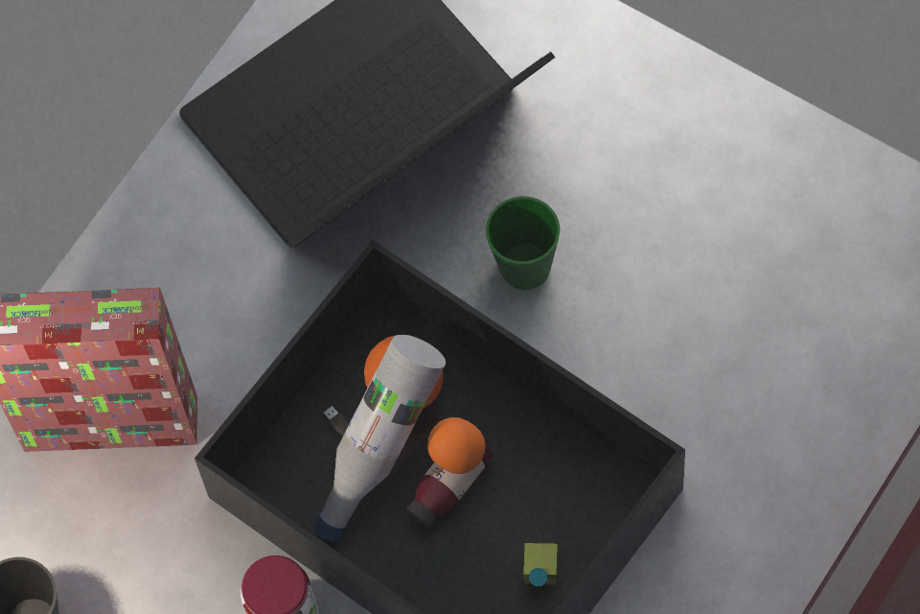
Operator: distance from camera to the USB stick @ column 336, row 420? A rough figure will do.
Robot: Approx. 329 cm.
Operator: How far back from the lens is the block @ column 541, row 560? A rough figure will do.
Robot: Approx. 319 cm.
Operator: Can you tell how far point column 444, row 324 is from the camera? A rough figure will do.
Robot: Approx. 331 cm.
